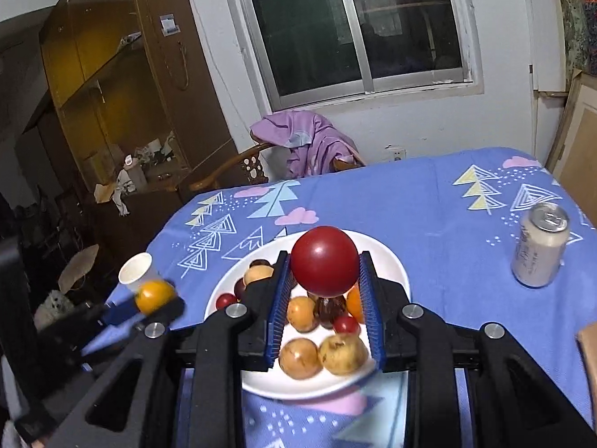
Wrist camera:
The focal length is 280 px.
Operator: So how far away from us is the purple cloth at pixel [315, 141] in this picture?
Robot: Around 1097 millimeters.
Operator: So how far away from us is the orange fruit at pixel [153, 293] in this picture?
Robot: Around 170 millimeters.
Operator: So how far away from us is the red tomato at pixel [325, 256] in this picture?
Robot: Around 110 millimeters.
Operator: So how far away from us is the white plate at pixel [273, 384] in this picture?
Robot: Around 230 millimeters.
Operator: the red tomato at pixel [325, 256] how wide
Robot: About 29 millimeters across.
